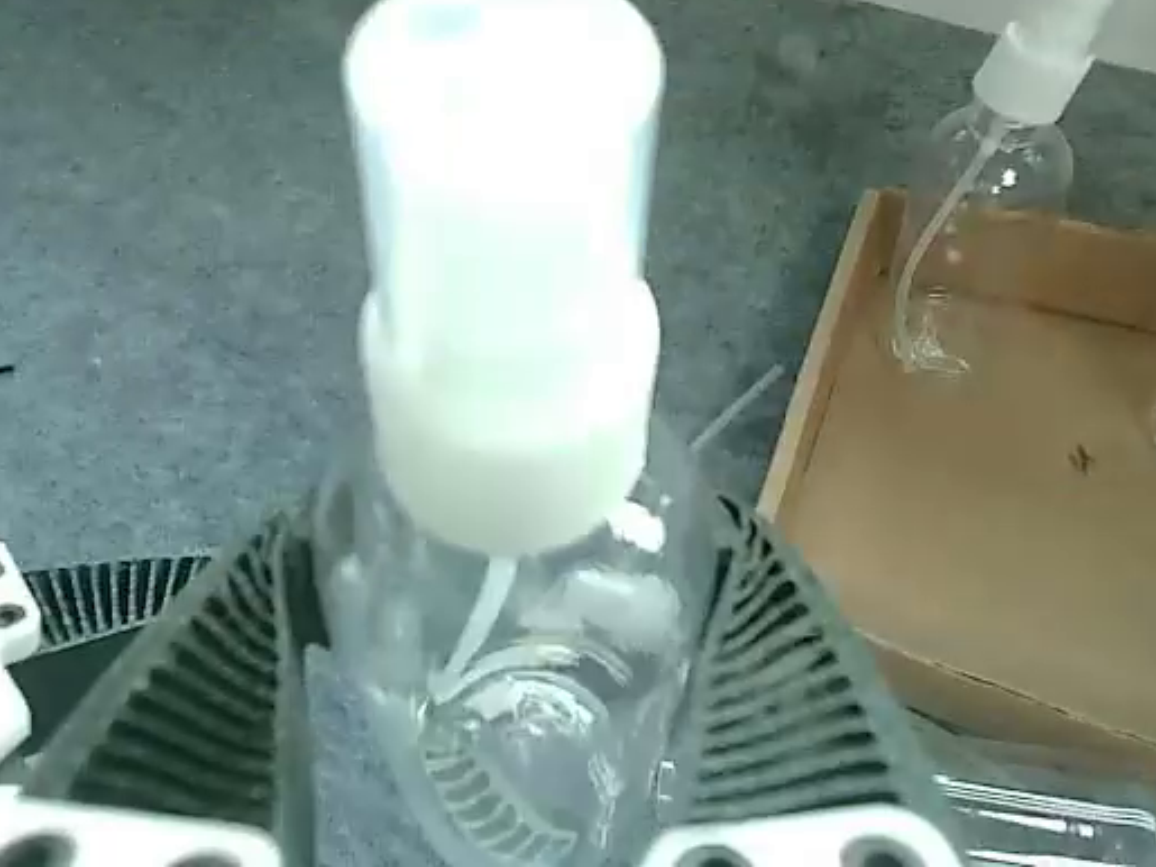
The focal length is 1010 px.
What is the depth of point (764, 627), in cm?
9.9
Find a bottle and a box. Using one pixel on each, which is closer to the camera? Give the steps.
Bottle: pixel (997, 153), depth ≈ 26.6 cm
Box: pixel (1033, 564), depth ≈ 29.3 cm
Depths: 26.6 < 29.3
Closer to the camera: bottle
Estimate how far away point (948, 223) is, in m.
0.29
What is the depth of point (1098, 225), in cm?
31.7
